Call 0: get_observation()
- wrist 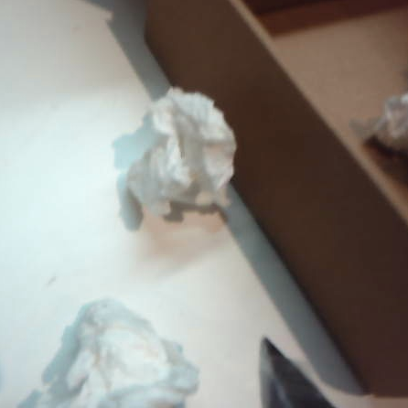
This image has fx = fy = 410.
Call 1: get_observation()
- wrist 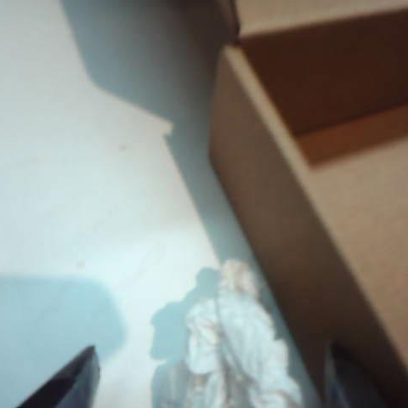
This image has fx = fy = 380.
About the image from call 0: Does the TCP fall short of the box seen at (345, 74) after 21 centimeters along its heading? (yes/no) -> no
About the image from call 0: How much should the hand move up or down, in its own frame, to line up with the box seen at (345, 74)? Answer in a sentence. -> Moving 2.4 centimeters up aligns it.
